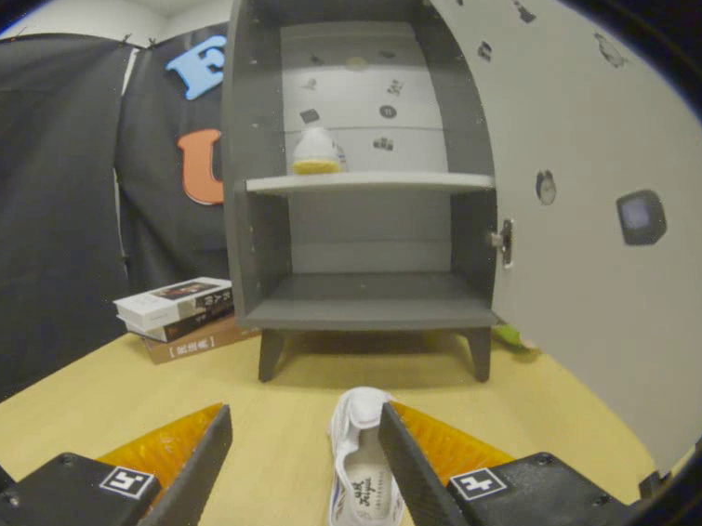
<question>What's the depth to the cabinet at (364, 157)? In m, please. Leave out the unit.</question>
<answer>0.621</answer>
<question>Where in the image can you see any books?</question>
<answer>(179, 310)</answer>
